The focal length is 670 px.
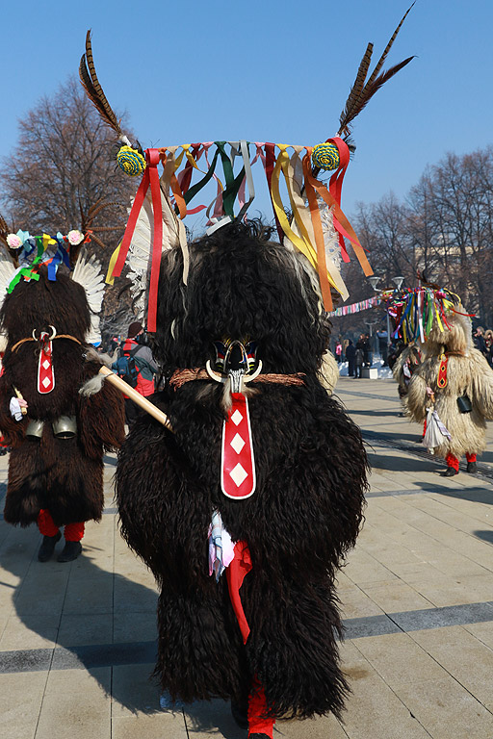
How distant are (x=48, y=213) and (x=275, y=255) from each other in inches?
804

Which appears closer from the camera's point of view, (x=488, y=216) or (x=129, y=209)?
(x=129, y=209)

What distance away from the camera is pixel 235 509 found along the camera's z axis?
2.46 meters

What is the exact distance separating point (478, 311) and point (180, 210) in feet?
111

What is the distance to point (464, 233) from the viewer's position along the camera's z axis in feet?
108

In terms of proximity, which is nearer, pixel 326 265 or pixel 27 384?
pixel 326 265

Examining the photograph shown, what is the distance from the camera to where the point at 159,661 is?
265 cm

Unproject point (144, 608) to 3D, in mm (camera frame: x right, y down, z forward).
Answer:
(-615, 1449, 4043)

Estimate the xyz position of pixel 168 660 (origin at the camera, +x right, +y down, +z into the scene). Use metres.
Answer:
(-0.30, 1.13, 2.59)

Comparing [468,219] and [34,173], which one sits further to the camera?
[468,219]

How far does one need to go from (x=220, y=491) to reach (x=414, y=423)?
375 inches

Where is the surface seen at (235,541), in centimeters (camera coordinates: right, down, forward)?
(-4, 64, 247)

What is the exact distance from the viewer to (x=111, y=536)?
5.58m

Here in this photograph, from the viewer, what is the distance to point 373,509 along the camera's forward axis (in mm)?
6090

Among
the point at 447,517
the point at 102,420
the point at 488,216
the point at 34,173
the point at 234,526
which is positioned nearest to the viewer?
the point at 234,526

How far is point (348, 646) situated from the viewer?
344 centimetres

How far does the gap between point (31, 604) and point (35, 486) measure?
2.63 ft

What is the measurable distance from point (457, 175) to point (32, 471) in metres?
31.7

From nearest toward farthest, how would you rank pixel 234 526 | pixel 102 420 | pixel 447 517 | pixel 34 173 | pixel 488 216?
pixel 234 526, pixel 102 420, pixel 447 517, pixel 34 173, pixel 488 216

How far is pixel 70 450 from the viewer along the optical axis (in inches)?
183

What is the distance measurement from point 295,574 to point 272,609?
0.49 ft

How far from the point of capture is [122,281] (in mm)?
18875

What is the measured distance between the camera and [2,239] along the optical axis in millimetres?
4754
